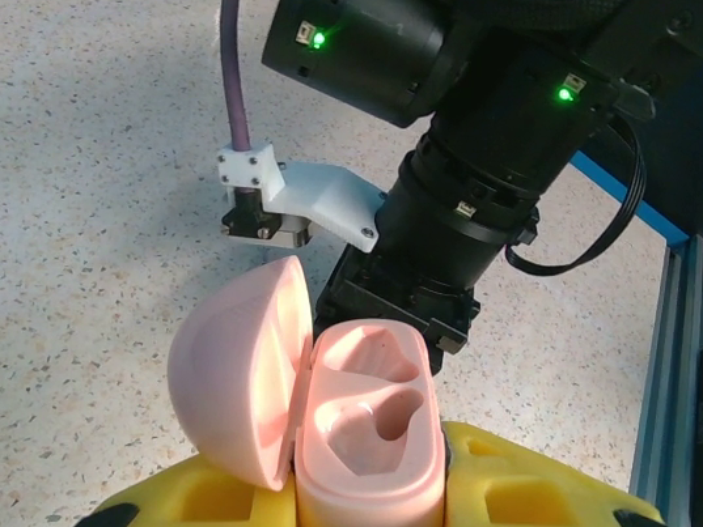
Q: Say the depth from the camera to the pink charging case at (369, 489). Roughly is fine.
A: 61 mm.
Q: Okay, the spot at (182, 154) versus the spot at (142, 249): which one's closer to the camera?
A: The spot at (142, 249).
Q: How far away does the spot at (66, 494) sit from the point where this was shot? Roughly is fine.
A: 215 mm.
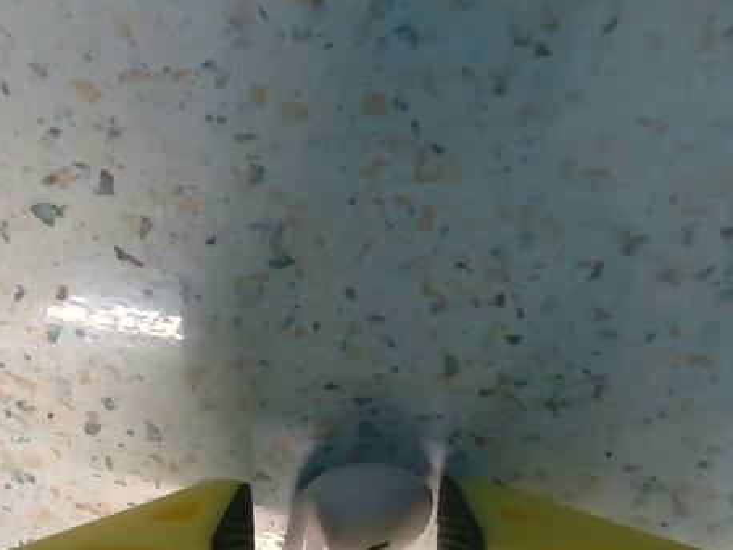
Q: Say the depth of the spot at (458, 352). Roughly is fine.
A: 83 mm.
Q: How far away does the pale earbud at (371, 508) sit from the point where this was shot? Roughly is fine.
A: 86 mm.
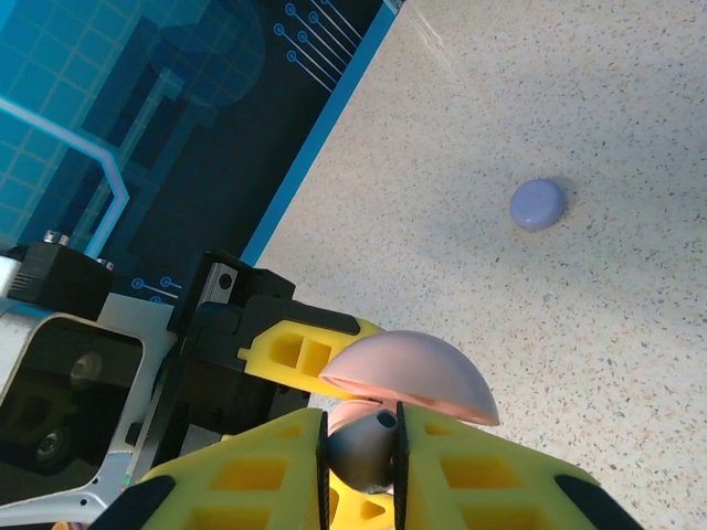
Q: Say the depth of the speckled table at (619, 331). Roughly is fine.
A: 331 mm.
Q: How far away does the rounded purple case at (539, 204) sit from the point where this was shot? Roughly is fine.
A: 394 mm.
